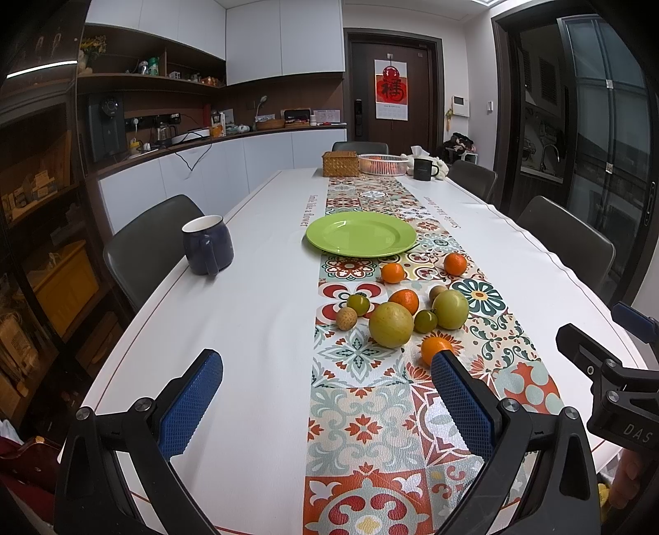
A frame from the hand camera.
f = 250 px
The width across the large yellow-green fruit at (x=390, y=324) works out to 4.8 cm.
In this image, the depth of the dark mug at (x=206, y=240) is roughly 36.6 cm.
The distance between the camera and the orange at (x=406, y=298) comes out to 28.9 cm.
